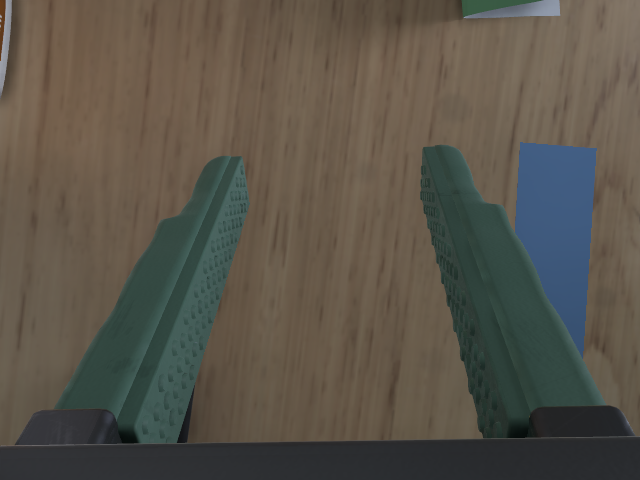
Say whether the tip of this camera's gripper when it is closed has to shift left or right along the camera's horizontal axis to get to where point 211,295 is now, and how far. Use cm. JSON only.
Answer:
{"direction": "left", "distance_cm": 2.8}

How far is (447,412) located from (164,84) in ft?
0.646

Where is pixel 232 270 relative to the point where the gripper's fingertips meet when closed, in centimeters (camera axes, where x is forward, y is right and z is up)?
(7.4, -4.3, -3.3)

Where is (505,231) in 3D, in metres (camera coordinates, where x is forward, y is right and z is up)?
(0.117, 0.040, 0.002)

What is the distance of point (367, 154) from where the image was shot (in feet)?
0.817

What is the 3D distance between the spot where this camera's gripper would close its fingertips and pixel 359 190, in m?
0.083

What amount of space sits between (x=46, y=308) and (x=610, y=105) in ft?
0.906

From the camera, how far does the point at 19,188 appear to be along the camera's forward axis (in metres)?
0.227

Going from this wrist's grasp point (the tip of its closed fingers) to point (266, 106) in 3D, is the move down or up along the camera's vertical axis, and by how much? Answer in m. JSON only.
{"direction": "up", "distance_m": 0.039}

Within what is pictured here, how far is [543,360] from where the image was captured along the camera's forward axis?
0.276 ft

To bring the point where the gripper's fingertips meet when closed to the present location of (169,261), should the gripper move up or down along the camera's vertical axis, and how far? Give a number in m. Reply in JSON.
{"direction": "down", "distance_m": 0.024}

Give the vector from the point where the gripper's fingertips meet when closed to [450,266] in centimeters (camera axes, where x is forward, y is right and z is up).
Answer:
(-5.1, 2.4, -2.5)

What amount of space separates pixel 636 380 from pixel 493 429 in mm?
237

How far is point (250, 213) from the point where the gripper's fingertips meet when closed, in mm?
83

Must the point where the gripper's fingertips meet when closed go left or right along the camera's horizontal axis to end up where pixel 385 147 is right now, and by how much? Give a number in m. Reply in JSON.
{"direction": "right", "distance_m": 0.026}

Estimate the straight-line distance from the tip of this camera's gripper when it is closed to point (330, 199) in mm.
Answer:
80

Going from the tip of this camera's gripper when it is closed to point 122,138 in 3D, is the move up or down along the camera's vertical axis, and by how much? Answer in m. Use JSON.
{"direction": "up", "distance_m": 0.024}

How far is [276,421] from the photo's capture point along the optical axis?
247 millimetres

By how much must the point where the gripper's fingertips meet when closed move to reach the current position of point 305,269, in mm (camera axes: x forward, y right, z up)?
(79, -11, -33)

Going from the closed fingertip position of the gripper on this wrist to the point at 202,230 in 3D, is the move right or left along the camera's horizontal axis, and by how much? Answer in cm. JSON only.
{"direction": "left", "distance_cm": 3.1}
